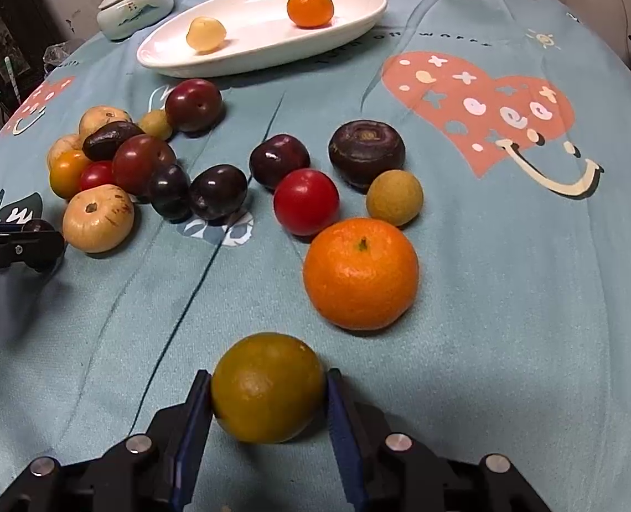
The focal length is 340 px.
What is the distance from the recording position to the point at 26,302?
0.541ft

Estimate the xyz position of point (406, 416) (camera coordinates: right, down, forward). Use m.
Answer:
(0.036, 0.060, 0.116)

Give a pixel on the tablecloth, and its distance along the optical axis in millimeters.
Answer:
[523, 275], 140 millimeters

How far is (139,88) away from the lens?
0.28 m

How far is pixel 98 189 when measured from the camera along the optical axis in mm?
169

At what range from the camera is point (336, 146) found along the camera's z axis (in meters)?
0.17

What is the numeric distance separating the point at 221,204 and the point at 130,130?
101mm

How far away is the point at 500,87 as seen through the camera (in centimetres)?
21.0

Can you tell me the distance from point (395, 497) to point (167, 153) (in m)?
0.20

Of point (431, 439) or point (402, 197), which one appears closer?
point (431, 439)

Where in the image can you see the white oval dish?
(362,15)

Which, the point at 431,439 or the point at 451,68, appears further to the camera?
the point at 451,68

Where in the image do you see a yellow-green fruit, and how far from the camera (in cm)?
(268, 386), 9.5 cm

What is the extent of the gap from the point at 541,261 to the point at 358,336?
10.0 cm

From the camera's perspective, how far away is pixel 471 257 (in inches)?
5.82

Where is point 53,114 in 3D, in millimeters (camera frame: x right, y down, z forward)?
(-321, -195, 311)

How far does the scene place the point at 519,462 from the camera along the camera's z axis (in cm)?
9.9

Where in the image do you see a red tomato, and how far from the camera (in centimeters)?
[305,202], 14.6 centimeters

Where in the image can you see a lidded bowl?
[133, 7]

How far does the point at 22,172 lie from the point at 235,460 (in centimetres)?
35.7

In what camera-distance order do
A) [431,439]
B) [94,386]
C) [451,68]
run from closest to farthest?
[431,439] < [94,386] < [451,68]

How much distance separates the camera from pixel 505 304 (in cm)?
13.4

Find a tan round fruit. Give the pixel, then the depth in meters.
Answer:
(394,197), 0.148 meters
